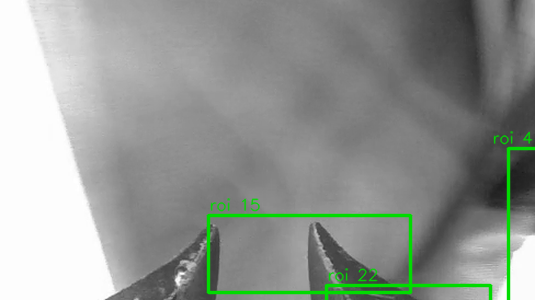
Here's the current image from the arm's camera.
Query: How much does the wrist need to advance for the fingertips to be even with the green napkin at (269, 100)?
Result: 5.6 cm
